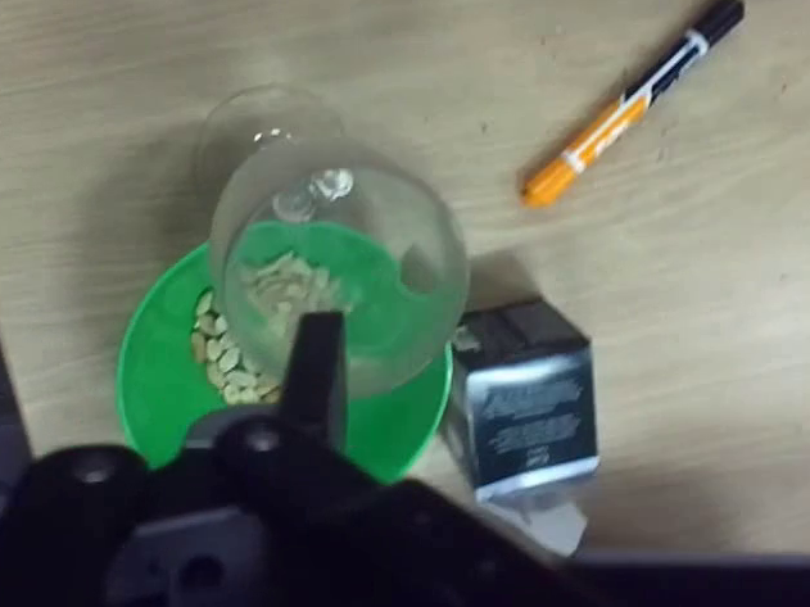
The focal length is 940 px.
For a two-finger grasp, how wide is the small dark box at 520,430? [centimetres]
7.5 cm
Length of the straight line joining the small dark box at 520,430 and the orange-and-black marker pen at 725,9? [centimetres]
25.3 cm
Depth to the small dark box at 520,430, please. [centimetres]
48.5 cm
